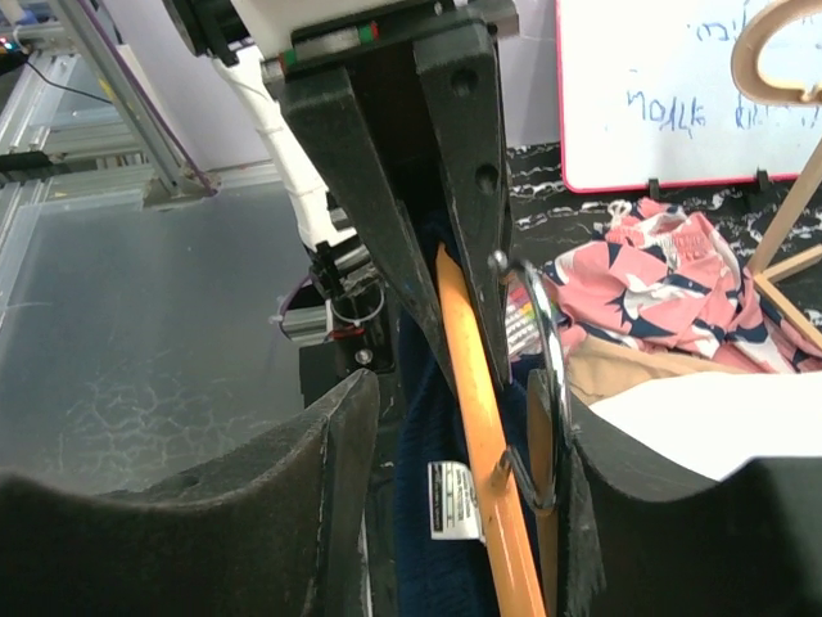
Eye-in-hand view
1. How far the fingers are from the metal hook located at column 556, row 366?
3.2 cm
